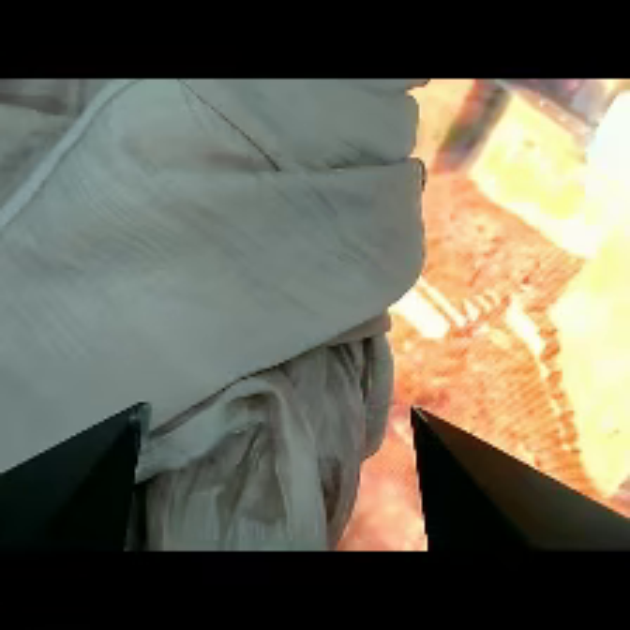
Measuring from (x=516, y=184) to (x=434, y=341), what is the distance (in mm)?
74

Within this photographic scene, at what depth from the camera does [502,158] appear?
10.73 inches

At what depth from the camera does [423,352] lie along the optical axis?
28.0cm

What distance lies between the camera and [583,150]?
0.858ft

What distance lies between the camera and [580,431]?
0.255m

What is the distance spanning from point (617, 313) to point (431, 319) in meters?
0.071

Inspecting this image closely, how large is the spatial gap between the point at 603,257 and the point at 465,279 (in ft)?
0.173

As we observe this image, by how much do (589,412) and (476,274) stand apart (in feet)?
0.233

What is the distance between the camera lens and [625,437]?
9.83 inches

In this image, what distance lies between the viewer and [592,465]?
0.829 ft

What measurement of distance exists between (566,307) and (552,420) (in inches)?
1.80

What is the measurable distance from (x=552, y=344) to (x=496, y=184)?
71 millimetres

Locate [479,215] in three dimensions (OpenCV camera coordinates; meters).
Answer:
(0.088, -0.057, 0.275)

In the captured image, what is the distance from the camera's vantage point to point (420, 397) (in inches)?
10.95

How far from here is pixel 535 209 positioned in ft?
0.875

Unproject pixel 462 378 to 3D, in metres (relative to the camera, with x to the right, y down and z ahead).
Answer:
(0.080, 0.012, 0.273)

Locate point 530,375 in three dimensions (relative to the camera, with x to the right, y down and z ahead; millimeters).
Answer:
(105, 11, 264)

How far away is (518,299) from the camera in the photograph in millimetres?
267
